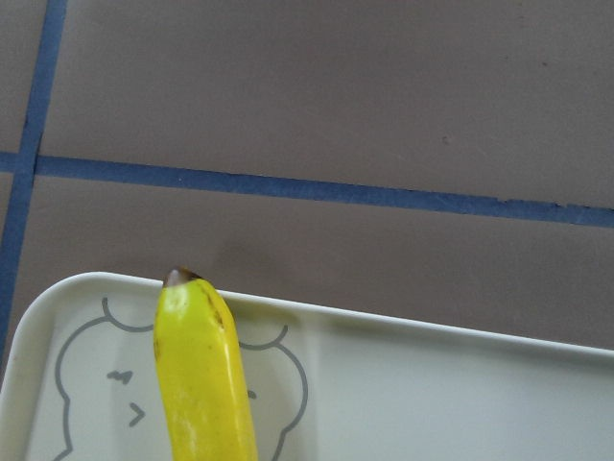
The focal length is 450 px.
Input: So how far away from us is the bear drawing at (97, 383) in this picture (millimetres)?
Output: 200 millimetres
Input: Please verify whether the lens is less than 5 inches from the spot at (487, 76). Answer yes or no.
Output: no
